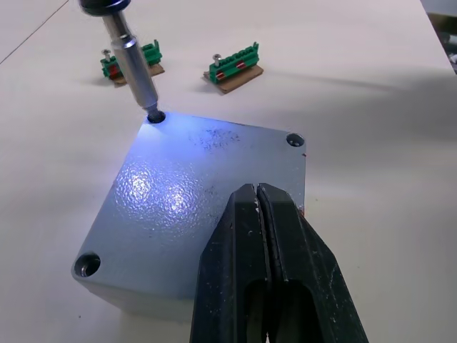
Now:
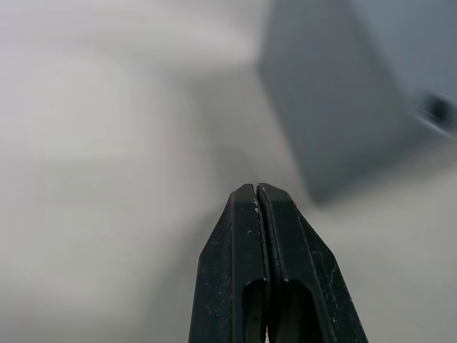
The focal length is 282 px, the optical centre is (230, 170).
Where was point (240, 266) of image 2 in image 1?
on the gripper
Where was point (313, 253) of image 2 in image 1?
on the gripper
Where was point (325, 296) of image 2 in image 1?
on the gripper
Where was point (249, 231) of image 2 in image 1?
on the gripper
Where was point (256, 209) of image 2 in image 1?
on the gripper
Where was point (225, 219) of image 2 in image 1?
on the gripper
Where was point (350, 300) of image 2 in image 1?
on the gripper
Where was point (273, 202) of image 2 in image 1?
on the gripper
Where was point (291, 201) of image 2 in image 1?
on the gripper
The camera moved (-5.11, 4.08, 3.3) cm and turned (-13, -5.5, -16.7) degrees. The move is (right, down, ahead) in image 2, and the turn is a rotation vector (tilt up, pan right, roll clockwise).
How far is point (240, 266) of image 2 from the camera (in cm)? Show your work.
Match in image 1: it moves with the camera, so can't triangulate
Estimated depth ≈ 5.9 cm
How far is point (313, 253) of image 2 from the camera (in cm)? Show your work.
Match in image 1: it moves with the camera, so can't triangulate
Estimated depth ≈ 6.3 cm
